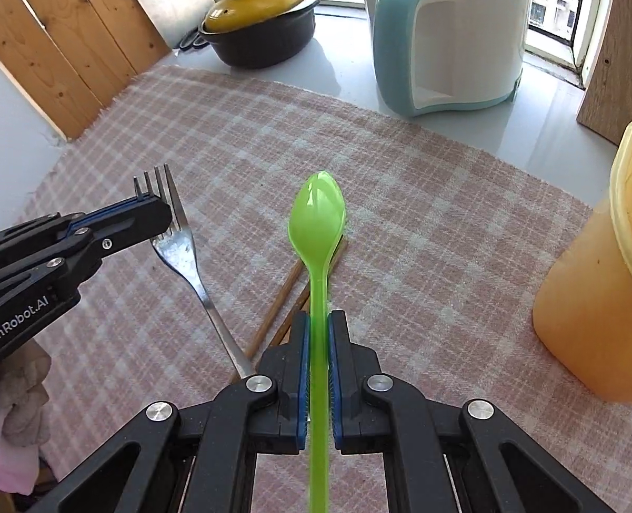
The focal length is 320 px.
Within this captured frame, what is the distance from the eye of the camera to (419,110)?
261 millimetres

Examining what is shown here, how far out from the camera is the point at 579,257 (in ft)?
0.41

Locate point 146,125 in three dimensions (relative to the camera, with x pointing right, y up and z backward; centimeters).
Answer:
(-24.3, 18.3, -38.9)

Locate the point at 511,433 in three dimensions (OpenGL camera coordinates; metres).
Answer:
(0.045, -0.042, -0.057)

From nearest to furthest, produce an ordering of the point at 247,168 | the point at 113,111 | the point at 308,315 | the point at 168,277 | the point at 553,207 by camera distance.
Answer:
1. the point at 308,315
2. the point at 553,207
3. the point at 168,277
4. the point at 247,168
5. the point at 113,111

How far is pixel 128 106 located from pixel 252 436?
554 mm

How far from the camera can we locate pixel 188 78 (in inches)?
16.41

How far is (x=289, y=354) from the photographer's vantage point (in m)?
0.09

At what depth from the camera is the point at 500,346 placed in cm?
18.9

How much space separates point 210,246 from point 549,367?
0.29 m

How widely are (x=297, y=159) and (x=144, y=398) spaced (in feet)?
0.84

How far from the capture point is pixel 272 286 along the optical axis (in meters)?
0.24

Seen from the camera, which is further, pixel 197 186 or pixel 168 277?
pixel 197 186

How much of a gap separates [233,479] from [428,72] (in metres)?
0.29

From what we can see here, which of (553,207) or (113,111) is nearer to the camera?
(553,207)

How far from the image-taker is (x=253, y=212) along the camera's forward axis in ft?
0.91

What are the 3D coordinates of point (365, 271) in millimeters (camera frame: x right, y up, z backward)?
(36, -11, -234)

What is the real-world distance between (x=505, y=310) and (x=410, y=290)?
0.235 ft

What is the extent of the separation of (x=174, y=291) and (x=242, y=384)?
21.2 centimetres

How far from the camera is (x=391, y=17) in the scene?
0.582 ft

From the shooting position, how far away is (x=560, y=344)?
154 millimetres

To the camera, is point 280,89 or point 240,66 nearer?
point 280,89

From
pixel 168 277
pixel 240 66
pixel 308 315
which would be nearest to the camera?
pixel 308 315
